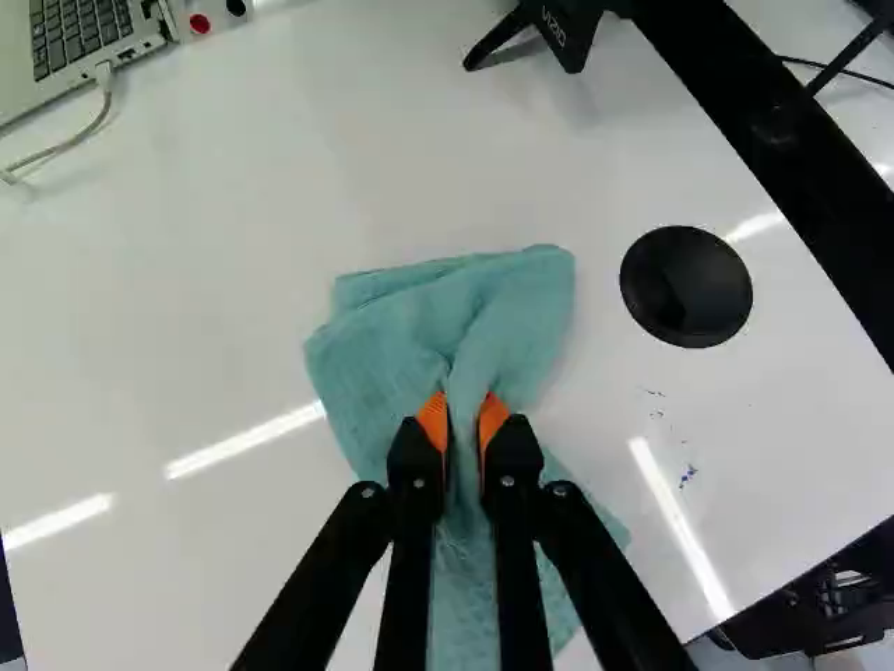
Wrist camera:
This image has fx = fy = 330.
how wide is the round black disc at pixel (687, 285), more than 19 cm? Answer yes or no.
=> no
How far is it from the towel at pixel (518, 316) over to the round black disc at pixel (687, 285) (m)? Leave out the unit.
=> 0.127
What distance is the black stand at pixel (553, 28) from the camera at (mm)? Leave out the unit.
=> 213
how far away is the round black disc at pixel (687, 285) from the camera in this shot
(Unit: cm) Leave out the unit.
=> 22.6
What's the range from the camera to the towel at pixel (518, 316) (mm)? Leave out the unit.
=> 196
